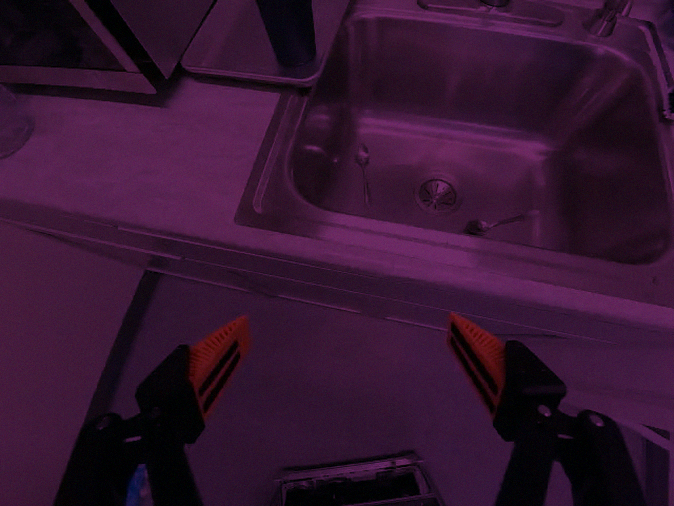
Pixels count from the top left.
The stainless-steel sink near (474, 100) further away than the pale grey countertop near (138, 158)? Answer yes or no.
Yes
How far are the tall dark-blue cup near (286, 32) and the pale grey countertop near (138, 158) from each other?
293 millimeters
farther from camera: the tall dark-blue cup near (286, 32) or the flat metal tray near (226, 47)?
The flat metal tray
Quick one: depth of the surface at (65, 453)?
999 millimeters
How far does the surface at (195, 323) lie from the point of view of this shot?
1198 millimeters
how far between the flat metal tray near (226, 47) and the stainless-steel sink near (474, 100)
507 millimeters
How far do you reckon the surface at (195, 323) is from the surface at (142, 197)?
1016 millimeters
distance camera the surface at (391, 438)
1047 millimeters
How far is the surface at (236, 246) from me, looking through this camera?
342 millimeters
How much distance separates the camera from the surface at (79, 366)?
1005 millimeters
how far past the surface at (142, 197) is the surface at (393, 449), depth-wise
676 millimeters
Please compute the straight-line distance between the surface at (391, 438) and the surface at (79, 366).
1328 millimeters
